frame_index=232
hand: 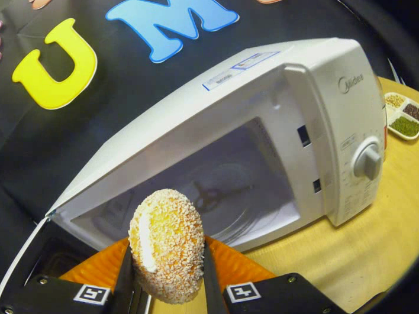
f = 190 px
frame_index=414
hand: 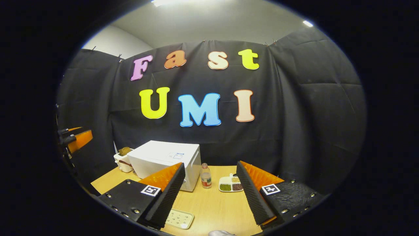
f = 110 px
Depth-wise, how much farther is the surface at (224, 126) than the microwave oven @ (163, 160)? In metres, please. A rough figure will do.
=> 0.41 m
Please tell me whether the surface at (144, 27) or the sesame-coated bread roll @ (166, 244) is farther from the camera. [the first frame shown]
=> the surface at (144, 27)
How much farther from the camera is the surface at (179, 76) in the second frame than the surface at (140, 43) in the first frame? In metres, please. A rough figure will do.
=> 0.38 m
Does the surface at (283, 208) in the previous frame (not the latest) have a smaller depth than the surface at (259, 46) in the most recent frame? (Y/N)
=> Y
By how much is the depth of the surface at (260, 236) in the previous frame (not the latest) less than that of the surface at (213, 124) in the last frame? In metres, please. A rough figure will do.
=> 0.63 m
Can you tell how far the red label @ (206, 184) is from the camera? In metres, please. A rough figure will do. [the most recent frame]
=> 0.49 m
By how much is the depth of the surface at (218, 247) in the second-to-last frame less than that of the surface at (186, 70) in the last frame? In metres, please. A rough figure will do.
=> 0.69 m
